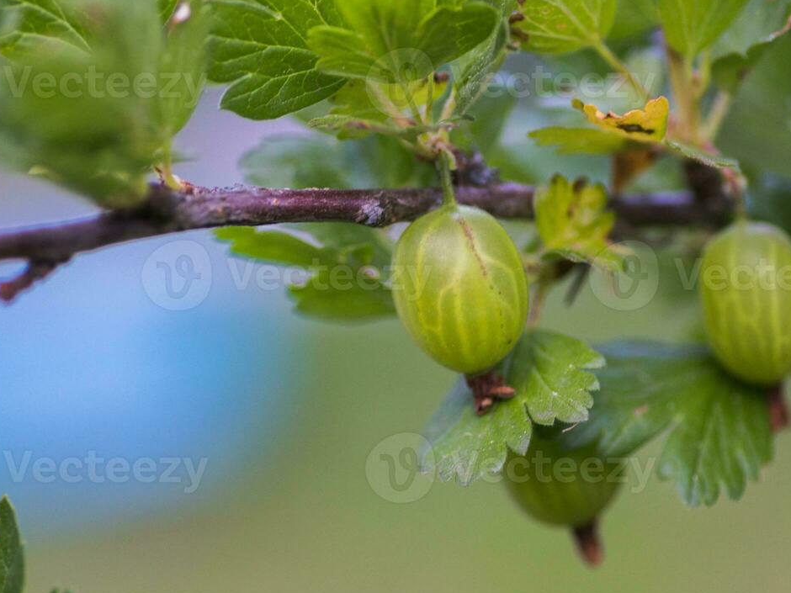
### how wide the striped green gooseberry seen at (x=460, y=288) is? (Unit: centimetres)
1.5 cm

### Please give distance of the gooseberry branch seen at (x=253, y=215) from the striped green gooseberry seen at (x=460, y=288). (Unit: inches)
1.0 in

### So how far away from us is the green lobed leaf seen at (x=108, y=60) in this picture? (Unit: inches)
4.6 in

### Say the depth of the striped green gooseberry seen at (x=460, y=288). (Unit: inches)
6.1 in

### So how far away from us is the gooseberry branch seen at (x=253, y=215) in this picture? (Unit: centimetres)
14.7 cm

